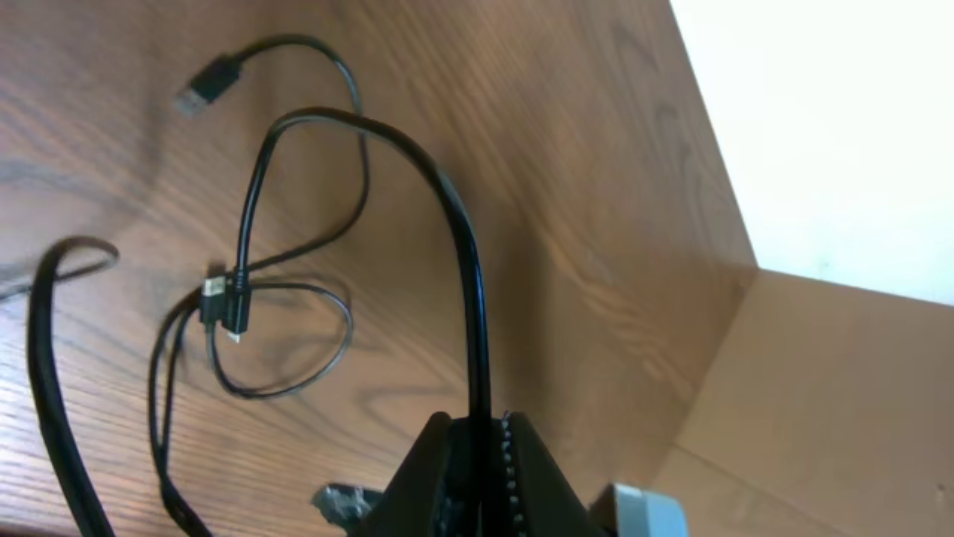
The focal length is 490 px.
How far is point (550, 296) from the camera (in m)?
0.570
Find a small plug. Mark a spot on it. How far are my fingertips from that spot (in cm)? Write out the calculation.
Where the fingertips would meet: pixel (475, 440), depth: about 9.5 cm
Small plug: pixel (216, 76), depth: about 29.7 cm
Forward = object depth - fingertip depth = 29.7 - 9.5 = 20.2 cm
Right of the fingertips: about -16.2 cm
Down from the fingertips: about -15.3 cm
Total distance = sqrt(forward^2 + right^2 + down^2) = sqrt(20.2^2 + (-16.2)^2 + (-15.3)^2) = 30.1 cm
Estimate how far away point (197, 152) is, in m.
0.302
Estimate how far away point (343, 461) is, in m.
0.433
